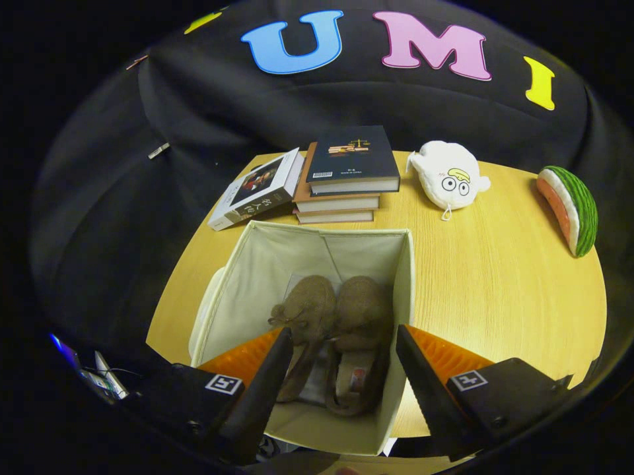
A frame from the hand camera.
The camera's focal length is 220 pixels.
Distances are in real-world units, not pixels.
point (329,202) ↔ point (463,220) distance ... 291 mm
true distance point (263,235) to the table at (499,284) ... 405 mm
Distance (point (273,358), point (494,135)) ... 869 mm
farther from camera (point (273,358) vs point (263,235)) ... point (263,235)
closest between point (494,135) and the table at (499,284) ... the table at (499,284)
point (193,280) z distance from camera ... 445 mm
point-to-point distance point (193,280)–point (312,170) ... 384 mm
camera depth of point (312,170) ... 392 mm
